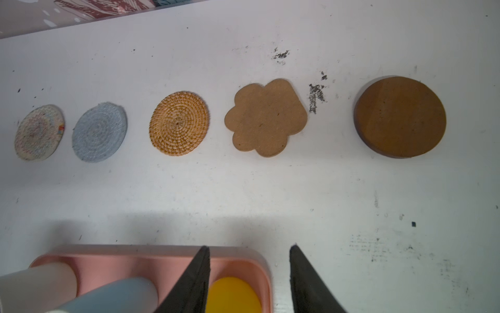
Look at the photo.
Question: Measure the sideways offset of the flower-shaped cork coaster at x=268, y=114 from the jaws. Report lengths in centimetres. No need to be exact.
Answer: Probably 3cm to the right.

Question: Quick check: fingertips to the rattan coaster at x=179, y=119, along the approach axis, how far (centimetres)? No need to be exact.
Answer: The rattan coaster at x=179, y=119 is 23cm ahead.

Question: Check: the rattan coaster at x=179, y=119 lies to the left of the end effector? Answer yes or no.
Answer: Yes

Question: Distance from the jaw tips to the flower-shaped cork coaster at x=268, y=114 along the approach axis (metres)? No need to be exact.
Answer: Approx. 0.21m.

